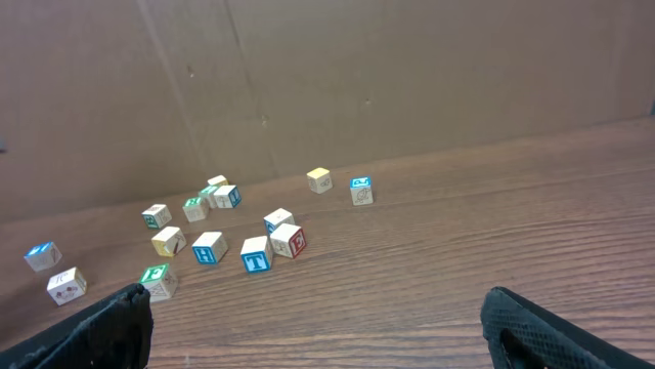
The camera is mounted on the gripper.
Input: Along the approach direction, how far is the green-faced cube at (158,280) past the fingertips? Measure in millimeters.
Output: 229 mm
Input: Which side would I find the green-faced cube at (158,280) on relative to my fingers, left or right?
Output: left
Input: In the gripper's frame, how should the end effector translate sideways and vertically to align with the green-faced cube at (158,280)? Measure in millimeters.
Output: 195 mm to the left and 191 mm down
